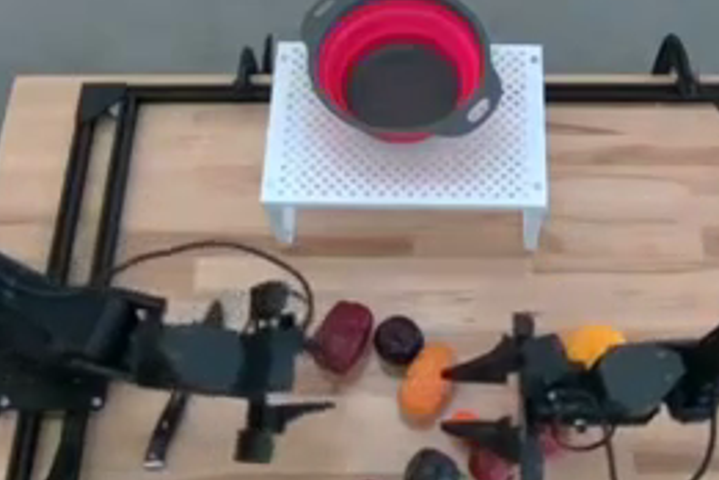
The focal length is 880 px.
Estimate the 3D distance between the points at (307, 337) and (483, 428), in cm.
20.9
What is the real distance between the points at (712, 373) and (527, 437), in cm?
18.1
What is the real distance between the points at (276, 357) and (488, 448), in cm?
22.9
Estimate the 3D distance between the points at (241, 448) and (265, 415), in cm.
4.2
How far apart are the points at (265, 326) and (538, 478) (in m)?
0.291
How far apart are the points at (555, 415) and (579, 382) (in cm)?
4.1
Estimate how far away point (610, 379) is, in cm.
79.1
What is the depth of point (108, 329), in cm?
78.9
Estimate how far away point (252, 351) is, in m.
0.836
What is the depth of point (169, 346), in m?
0.747
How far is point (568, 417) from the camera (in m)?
0.862
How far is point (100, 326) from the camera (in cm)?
78.5
